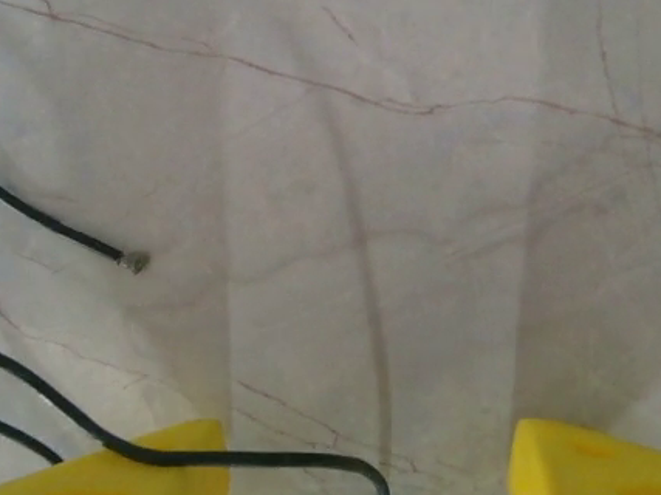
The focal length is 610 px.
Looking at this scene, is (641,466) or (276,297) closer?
(641,466)

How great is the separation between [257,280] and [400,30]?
1.69 inches

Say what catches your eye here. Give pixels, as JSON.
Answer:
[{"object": "black cable", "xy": [260, 457]}]

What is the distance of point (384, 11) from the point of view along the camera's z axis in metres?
0.087

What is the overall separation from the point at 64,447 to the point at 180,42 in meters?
0.068

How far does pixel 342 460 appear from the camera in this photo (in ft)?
0.315

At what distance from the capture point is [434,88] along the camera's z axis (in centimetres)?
8.7

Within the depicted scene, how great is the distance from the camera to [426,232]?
0.090 metres

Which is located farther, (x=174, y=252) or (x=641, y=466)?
(x=174, y=252)

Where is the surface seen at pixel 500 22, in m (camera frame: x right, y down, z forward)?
(0.024, -0.032, 0.085)

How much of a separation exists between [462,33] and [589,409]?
5.9 centimetres

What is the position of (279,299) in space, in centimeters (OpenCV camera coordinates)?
(-0.8, 0.8, 9.4)

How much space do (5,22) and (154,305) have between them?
5.0cm

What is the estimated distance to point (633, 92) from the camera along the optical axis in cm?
8.3

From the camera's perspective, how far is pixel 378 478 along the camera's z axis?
9.6 cm

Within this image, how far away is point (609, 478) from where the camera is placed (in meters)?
0.071

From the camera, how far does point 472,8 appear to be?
0.278ft
